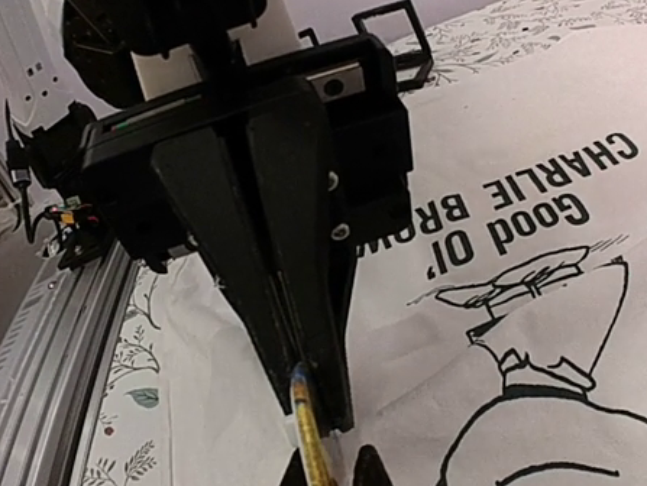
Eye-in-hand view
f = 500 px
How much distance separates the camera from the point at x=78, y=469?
9.8 inches

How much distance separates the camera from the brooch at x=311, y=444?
3.3 inches

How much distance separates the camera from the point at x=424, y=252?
11.0 inches

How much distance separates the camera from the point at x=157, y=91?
5.6 inches

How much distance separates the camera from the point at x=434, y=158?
13.9 inches

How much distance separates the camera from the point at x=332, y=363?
4.0 inches

